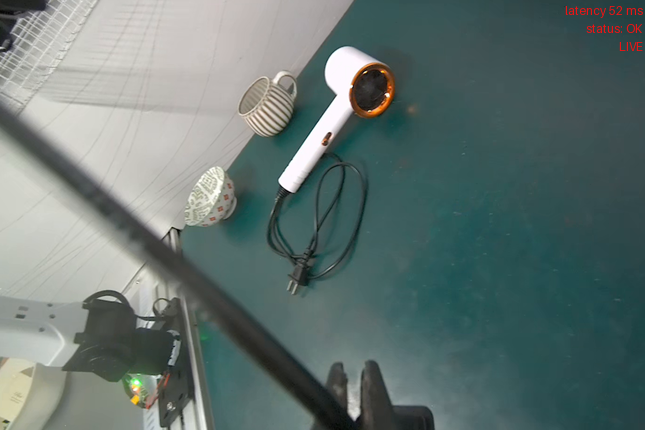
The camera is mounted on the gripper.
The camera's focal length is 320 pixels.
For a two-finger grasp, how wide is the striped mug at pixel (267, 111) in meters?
0.111

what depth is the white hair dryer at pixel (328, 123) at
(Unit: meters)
0.513

